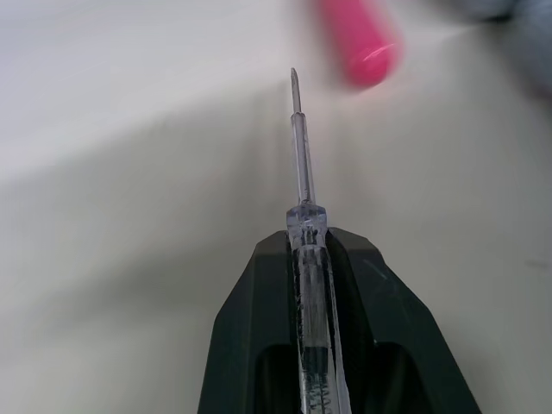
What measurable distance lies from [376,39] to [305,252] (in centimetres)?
9.0

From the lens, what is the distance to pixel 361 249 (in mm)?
77

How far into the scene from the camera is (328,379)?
0.07 metres

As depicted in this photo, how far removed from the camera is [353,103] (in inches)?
5.20

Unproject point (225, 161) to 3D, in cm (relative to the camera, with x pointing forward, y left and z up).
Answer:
(12.9, 2.0, 1.8)

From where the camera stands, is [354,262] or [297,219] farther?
[297,219]

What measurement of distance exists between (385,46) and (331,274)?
0.09 metres

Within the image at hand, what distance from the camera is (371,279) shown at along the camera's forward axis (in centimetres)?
6.8

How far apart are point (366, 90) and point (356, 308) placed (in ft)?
0.32

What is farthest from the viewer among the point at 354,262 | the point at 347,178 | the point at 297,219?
the point at 347,178

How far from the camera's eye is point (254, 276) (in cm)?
7.2

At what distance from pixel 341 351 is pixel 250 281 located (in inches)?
1.05

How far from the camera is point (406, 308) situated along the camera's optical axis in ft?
0.21

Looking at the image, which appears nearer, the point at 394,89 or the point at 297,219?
the point at 297,219

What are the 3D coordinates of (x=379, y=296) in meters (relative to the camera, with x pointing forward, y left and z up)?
(0.065, -0.020, -0.017)

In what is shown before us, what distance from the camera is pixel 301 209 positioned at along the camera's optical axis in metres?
0.10

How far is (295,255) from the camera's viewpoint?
8.9 centimetres

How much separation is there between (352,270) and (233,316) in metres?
0.03

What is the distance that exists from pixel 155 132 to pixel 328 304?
0.336ft

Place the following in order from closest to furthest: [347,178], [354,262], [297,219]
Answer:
[354,262], [297,219], [347,178]

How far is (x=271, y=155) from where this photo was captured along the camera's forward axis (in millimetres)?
127

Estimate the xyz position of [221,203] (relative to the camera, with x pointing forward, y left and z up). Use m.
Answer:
(0.120, 0.020, 0.002)
